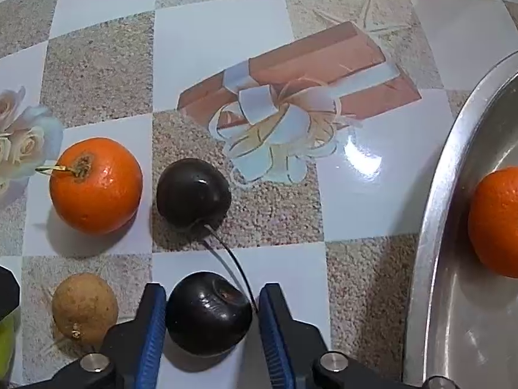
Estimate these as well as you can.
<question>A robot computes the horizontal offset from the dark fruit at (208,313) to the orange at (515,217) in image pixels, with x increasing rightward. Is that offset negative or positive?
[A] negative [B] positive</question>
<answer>[B] positive</answer>
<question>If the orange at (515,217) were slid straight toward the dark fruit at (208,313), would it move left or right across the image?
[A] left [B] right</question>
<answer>[A] left</answer>
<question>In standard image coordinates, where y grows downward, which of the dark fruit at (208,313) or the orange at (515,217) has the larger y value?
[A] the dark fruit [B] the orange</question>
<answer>[A] the dark fruit</answer>
